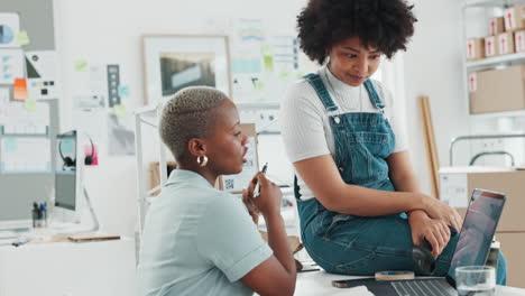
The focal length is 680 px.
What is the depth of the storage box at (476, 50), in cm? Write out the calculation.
Endpoints: (475, 37), (475, 60)
Physical span ≈ 15.6 cm
Span in pixels = 60 - 37 = 23 px
Depth = focal length · physical span / span in pixels = 680 · 15.6 / 23 = 461.2 cm
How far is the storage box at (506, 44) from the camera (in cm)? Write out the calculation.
Endpoints: (505, 32), (505, 54)
Physical span ≈ 14.6 cm
Span in pixels = 54 - 32 = 22 px
Depth = focal length · physical span / span in pixels = 680 · 14.6 / 22 = 451.3 cm
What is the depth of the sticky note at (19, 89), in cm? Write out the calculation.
Endpoints: (20, 77), (20, 100)
Physical span ≈ 15.1 cm
Span in pixels = 100 - 77 = 23 px
Depth = focal length · physical span / span in pixels = 680 · 15.1 / 23 = 446.4 cm
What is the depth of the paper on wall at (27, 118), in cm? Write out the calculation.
Endpoints: (0, 118), (49, 118)
Physical span ≈ 32.8 cm
Span in pixels = 49 - 0 = 49 px
Depth = focal length · physical span / span in pixels = 680 · 32.8 / 49 = 455.2 cm
